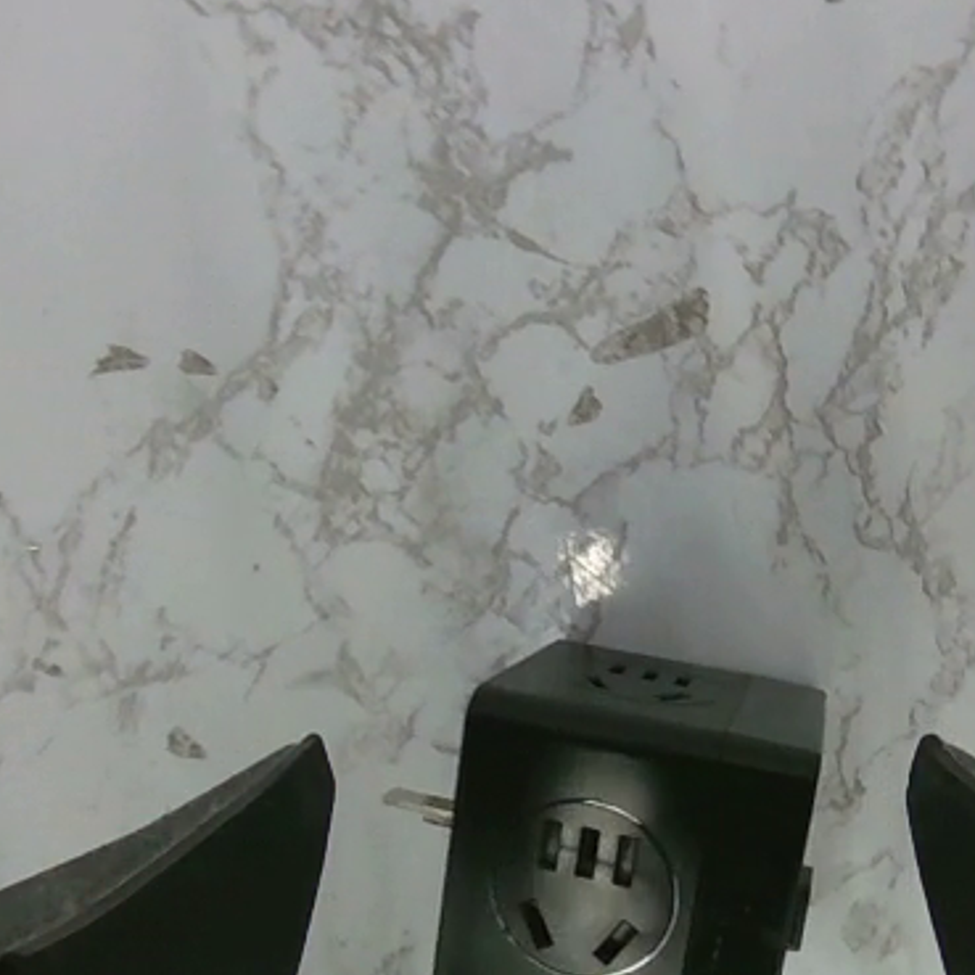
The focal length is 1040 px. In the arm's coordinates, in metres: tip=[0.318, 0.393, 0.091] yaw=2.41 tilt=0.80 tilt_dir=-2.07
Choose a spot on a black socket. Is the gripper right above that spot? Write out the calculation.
Black socket: at (630, 865)
Going straight down, the gripper lands at: (641, 744)
Offset right in the picture ≈ -0.002 m
Offset up in the picture ≈ -0.020 m
Picture right, in the arm's axes = (cos(yaw), sin(yaw)) = (cos(2.41), sin(2.41)) = (-0.744, 0.668)
Picture up, in the arm's axes = (-sin(yaw), cos(yaw)) = (-0.668, -0.744)
Move = offset right · picture right + offset up · picture up = -0.002 · (-0.744, 0.668) + (-0.020) · (-0.668, -0.744) = (0.015, 0.014) m
Goal = tip + move = (0.318, 0.393) + (0.015, 0.014) = (0.333, 0.407) m
Distance to move = √(0.015² + 0.014²) = 0.021 m
Lined up (within 0.02 m)? 0.021 ≥ 0.02, so no
